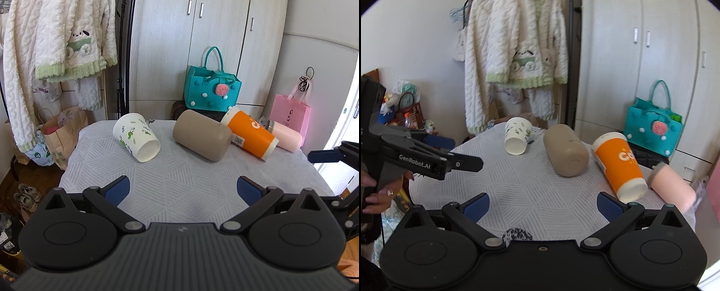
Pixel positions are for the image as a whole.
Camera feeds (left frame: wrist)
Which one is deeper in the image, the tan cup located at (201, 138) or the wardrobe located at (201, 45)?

wardrobe

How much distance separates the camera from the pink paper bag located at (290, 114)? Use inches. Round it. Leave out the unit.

36

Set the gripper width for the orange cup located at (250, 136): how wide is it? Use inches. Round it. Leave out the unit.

3

